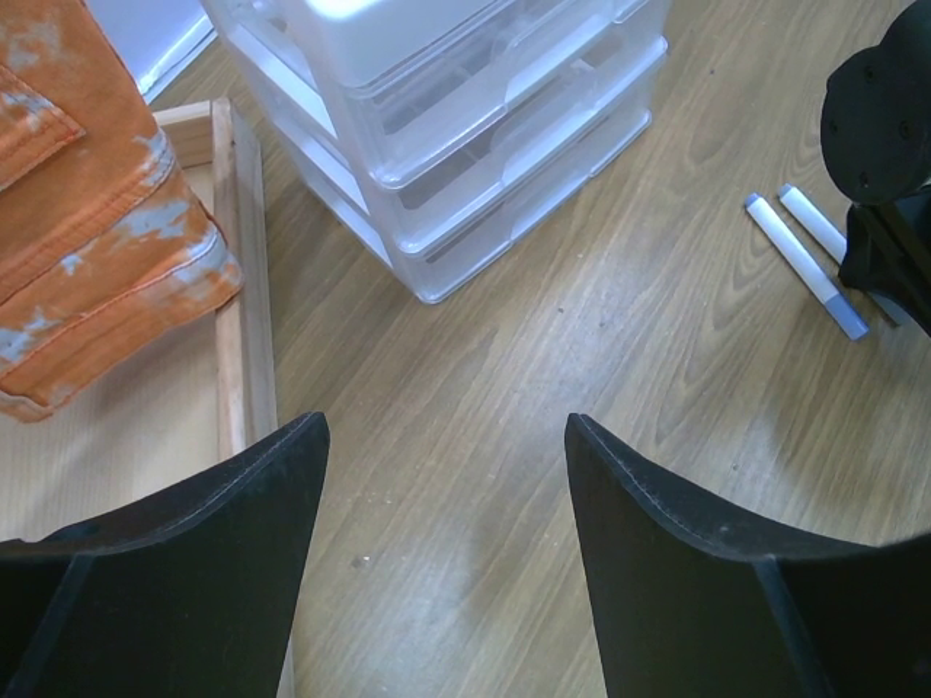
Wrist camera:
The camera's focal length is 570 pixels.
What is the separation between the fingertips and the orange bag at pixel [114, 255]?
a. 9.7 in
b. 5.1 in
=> a
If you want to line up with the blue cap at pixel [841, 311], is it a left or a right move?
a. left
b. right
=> b
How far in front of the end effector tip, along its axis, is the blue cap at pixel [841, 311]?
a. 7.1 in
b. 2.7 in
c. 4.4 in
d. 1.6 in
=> a
